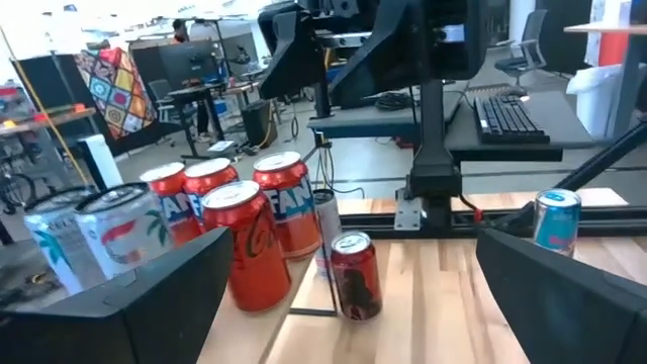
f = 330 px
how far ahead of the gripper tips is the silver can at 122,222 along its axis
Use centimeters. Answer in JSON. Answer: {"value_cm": 11.8}
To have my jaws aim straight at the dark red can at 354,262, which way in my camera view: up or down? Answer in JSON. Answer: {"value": "down"}
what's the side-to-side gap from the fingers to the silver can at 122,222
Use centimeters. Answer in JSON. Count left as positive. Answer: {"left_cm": 16.0}
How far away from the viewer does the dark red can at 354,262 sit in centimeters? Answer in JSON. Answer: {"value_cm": 44.1}
